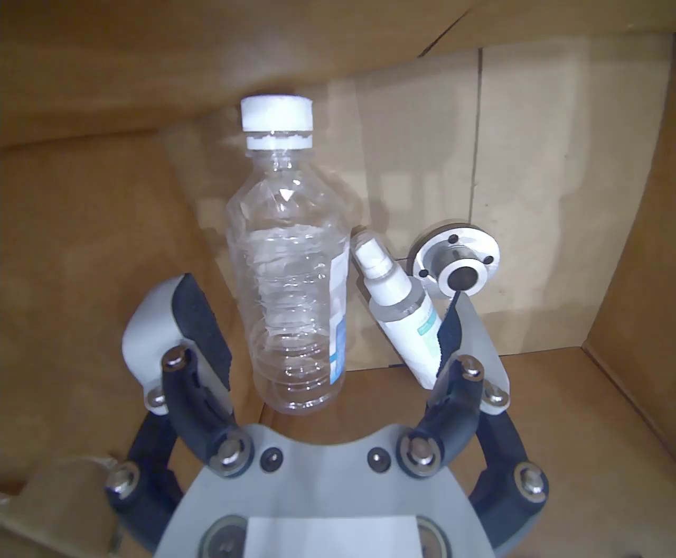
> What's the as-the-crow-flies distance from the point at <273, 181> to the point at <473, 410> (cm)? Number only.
12.8
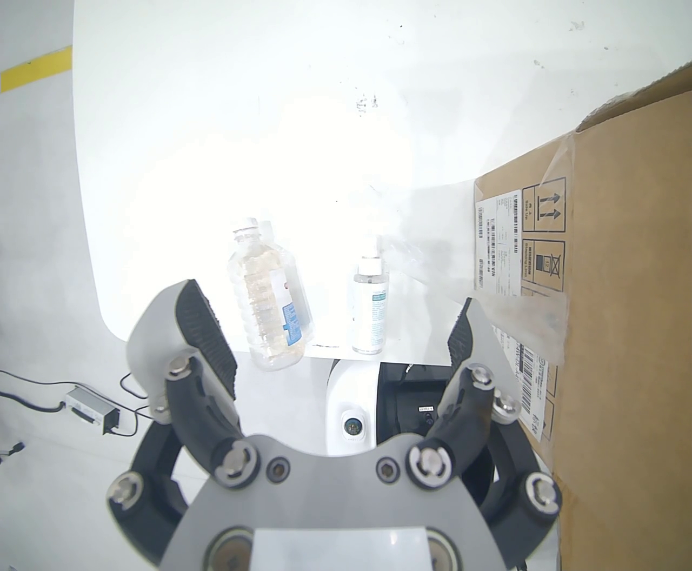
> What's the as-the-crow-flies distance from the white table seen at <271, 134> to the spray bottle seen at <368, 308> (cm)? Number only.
24.1
